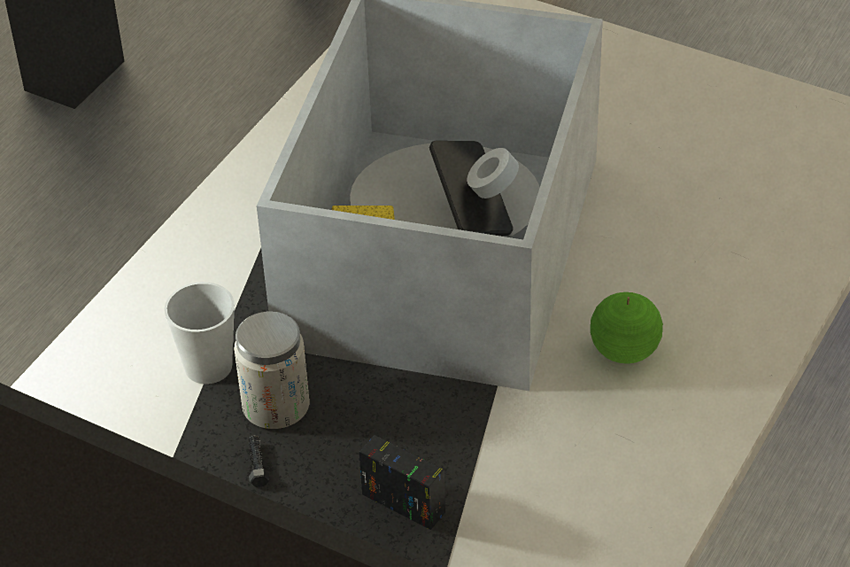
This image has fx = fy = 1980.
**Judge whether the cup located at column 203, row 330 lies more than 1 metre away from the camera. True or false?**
True.

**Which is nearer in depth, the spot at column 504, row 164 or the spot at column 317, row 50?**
The spot at column 504, row 164.

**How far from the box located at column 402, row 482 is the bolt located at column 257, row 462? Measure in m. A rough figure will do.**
0.2 metres.

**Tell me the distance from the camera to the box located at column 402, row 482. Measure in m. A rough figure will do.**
2.0 metres.

